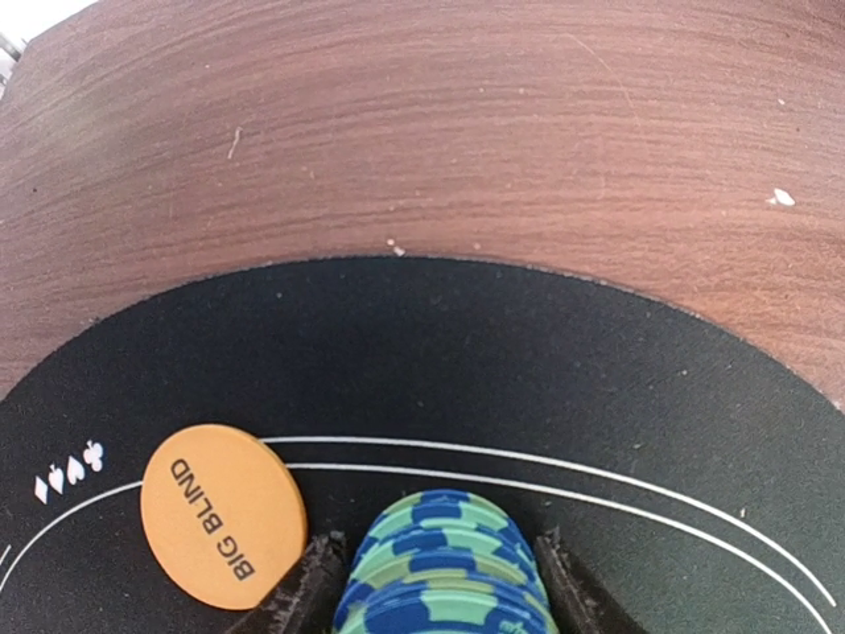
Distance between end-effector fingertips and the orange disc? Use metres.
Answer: 0.055 m
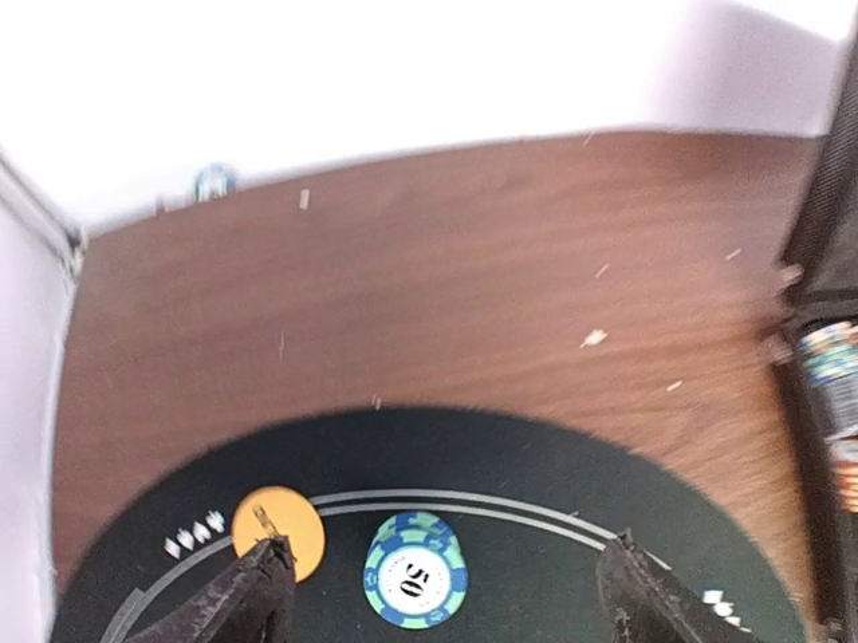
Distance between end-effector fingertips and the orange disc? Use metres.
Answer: 0.145 m
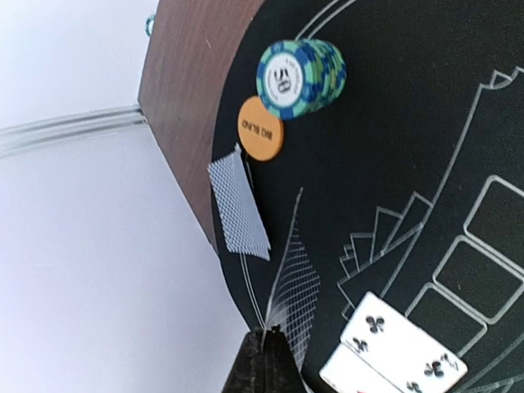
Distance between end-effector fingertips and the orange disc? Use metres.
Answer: 0.161 m
